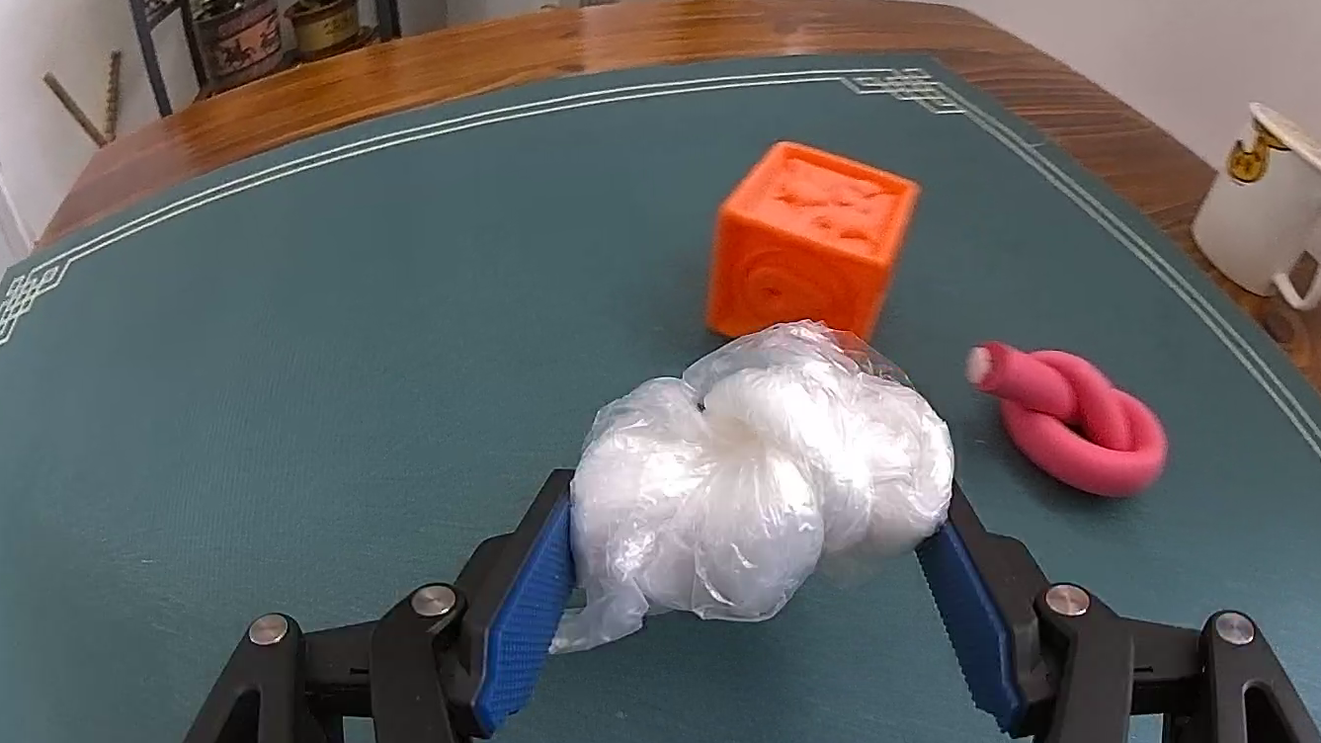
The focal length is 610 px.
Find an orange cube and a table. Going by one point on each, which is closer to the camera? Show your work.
Orange cube: at (808, 242), depth ≈ 17.6 cm
Table: at (564, 41), depth ≈ 41.9 cm
Comparison: 17.6 < 41.9
Answer: orange cube
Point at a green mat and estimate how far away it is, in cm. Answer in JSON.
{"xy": [248, 374], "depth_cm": 17.2}
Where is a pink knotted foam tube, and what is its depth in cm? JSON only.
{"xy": [1082, 423], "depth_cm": 18.3}
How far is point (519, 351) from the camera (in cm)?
19.9
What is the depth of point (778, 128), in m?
0.333
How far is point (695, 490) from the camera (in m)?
0.097
